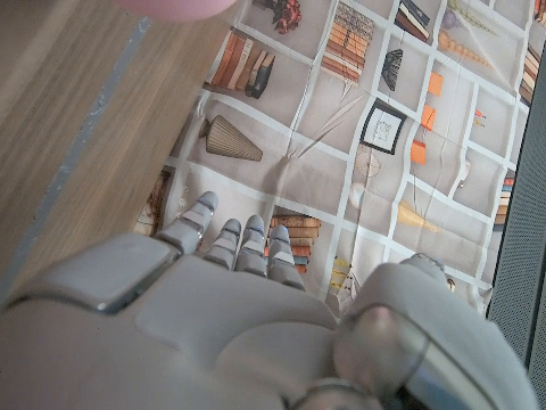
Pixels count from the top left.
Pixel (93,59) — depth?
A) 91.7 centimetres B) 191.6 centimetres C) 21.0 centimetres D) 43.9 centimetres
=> C) 21.0 centimetres
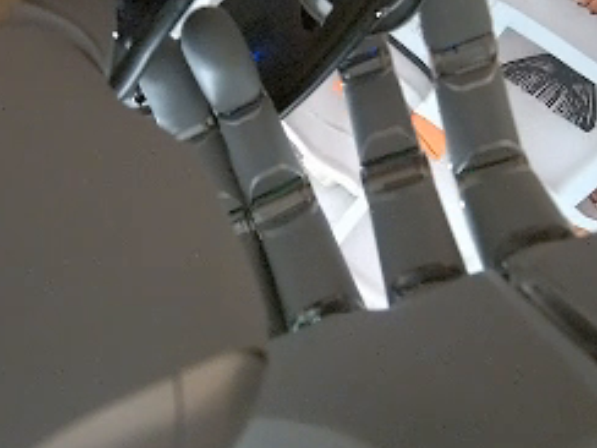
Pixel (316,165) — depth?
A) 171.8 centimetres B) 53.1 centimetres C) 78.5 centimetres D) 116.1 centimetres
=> C) 78.5 centimetres
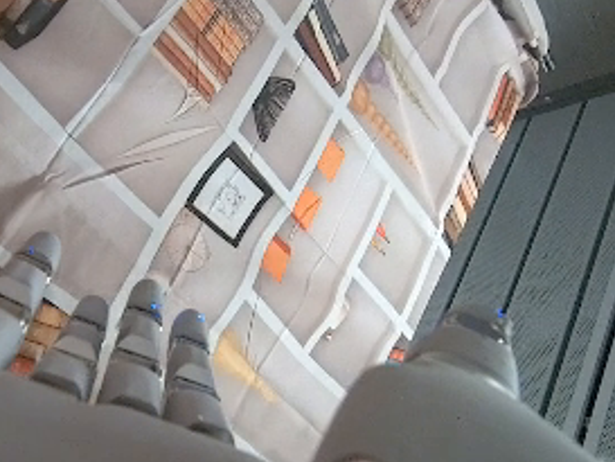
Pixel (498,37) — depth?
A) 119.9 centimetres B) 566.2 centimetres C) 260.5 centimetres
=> A) 119.9 centimetres
